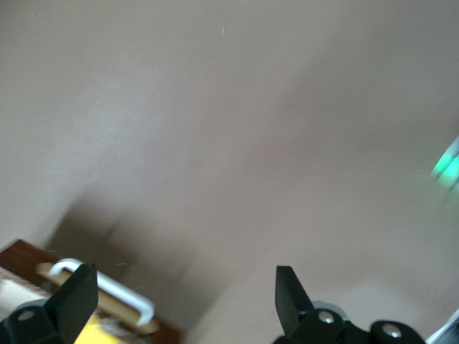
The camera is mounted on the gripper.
If I'm looking through this camera, how far away is the handle at (113, 292)? Report lengths in centimetres. Just the number.

46.4

Exercise: find the lateral displacement from the fingertips to the handle at (113, 292). Report lengths in centimetres. Just the number. Use signs: + is right.

-13.4

